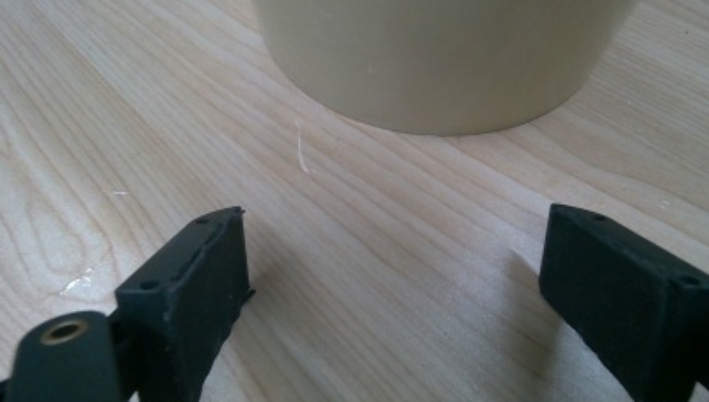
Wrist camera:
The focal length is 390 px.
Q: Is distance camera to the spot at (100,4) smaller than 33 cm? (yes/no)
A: yes
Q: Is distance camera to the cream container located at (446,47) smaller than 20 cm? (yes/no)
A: yes
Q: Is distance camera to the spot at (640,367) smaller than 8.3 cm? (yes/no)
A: yes
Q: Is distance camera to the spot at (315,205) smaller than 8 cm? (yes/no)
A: no
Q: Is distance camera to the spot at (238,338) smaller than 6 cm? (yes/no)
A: no
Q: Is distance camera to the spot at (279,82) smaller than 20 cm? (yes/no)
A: yes
